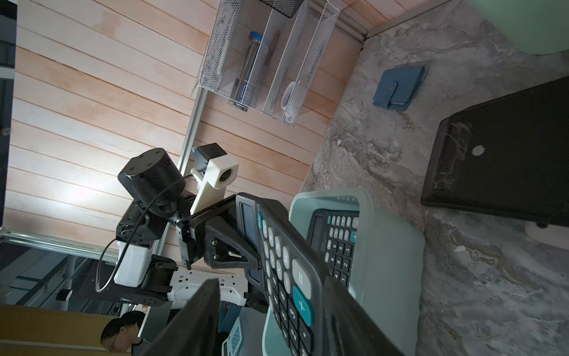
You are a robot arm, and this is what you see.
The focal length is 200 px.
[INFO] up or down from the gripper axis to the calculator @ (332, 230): Down.
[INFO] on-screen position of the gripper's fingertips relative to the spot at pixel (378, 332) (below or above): Above.
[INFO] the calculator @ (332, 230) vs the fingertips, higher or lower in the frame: Higher.
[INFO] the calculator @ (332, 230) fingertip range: 29.4 centimeters.
